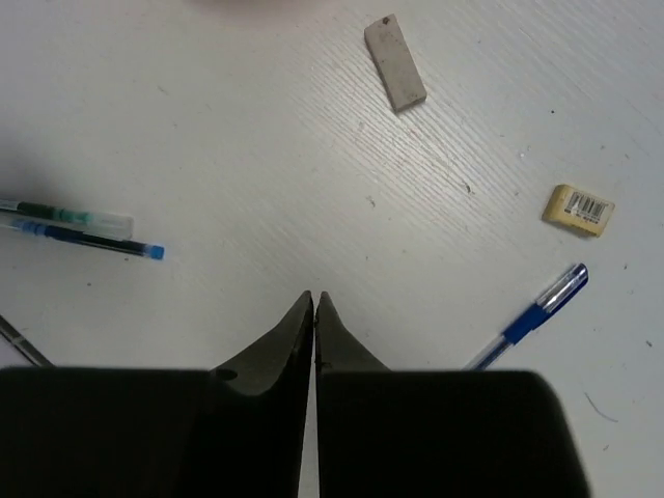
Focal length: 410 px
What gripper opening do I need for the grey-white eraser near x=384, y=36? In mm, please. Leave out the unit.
22

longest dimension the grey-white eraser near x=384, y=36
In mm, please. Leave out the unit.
56

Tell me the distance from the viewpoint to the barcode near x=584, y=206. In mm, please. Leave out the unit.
241

